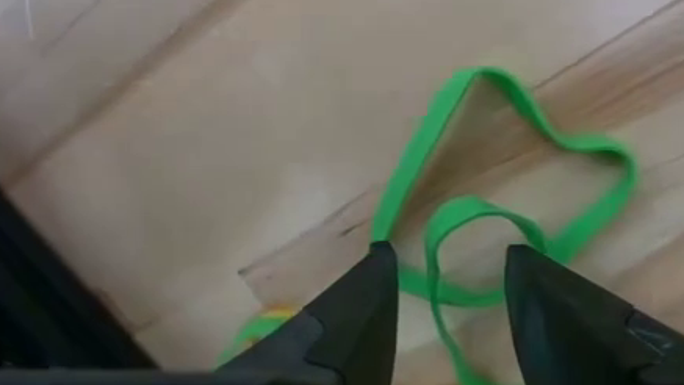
* **viewer distance to the point at (658, 293):** 114mm
* **the point at (143, 39) camera depth:** 127mm
* **nearest to cam (the point at (85, 367)|the point at (622, 320)):** The point at (622, 320)
* **the point at (511, 144) to the point at (188, 243) dist:** 89mm
